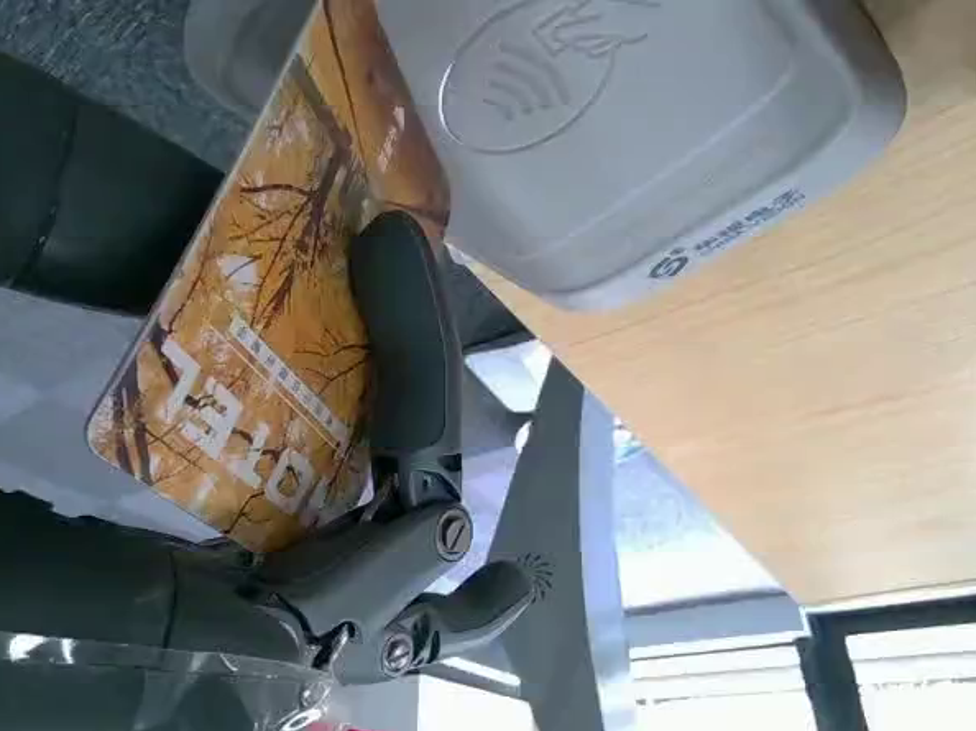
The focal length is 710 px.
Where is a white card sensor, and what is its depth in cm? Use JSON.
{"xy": [621, 117], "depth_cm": 12.6}
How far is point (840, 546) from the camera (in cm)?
42.4
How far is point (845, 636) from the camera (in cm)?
360.6
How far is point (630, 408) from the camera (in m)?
0.282
